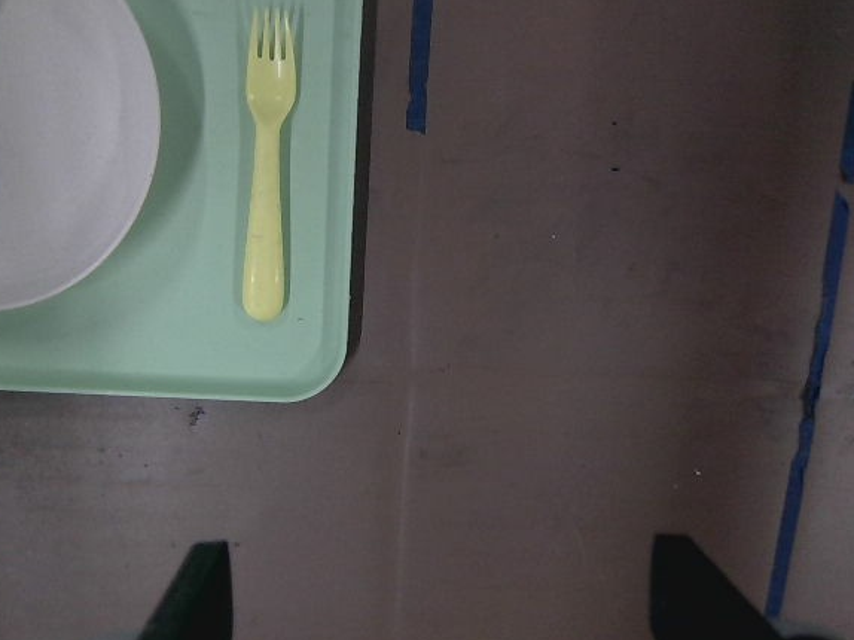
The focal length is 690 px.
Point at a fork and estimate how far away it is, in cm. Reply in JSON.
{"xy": [271, 61], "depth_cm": 35.1}
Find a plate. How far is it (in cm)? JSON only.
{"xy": [70, 84], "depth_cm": 35.3}
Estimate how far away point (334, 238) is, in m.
0.372
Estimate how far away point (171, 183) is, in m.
0.366
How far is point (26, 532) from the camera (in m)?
0.398
